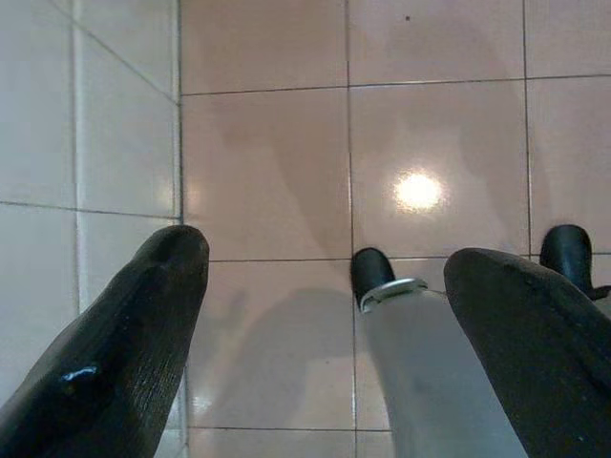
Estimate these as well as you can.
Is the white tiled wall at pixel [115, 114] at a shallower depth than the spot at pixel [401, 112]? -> yep
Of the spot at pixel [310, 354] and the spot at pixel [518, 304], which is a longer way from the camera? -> the spot at pixel [310, 354]
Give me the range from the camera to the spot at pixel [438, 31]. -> 629 mm
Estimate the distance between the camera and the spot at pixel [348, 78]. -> 640 mm
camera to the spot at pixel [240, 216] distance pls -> 657 mm
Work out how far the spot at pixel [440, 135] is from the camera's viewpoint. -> 631 mm
